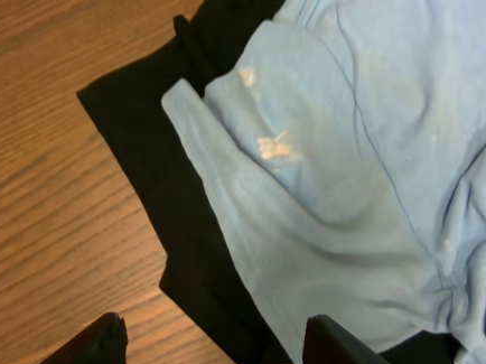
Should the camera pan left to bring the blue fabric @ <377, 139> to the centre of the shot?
no
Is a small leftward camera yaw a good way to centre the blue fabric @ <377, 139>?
no
